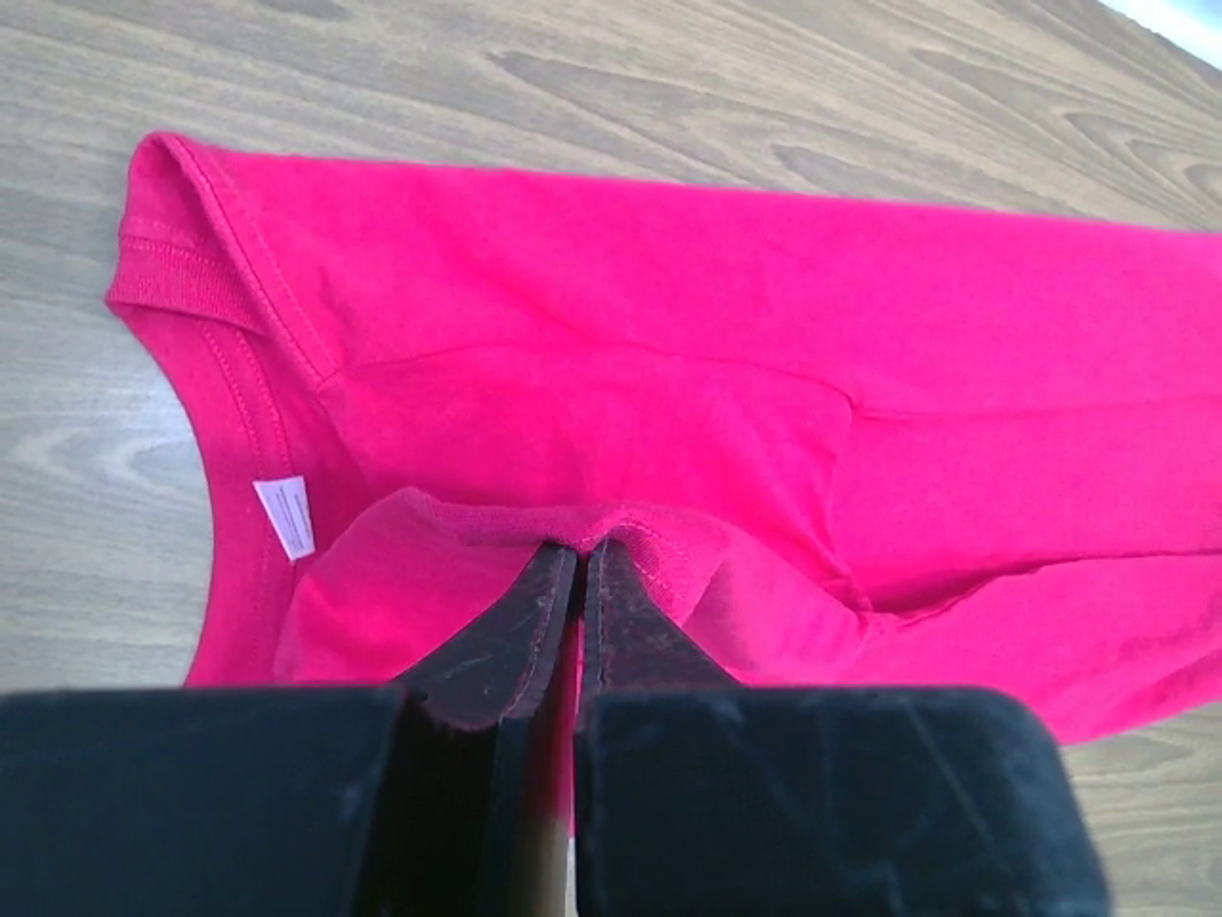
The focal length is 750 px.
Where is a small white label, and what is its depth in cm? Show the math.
Location: (287, 505)
Endpoints: (278, 479), (294, 558)
Size in pixels = √((294 − 278)² + (558 − 479)²) = 81 px
Actual size ≈ 2.6 cm
Distance = focal length × actual size ÷ size in pixels = 750 × 2.6 ÷ 81 = 24.1 cm
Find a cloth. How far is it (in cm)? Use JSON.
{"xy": [892, 444], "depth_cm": 33.2}
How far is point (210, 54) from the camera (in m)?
0.243
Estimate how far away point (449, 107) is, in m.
0.269
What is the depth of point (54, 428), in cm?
23.0
